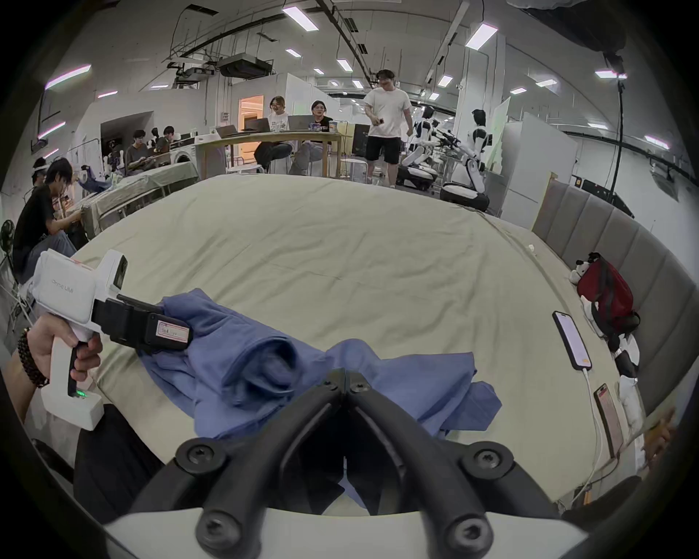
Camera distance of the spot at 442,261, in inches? 17.0 in, roughly.
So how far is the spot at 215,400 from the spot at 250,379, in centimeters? Best guess: 4.1 cm.
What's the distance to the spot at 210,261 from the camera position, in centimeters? I'd say 34.3 cm.
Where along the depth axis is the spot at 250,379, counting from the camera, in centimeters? The depth is 14.9 cm.
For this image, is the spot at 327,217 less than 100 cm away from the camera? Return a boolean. True
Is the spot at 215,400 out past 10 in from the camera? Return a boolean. False
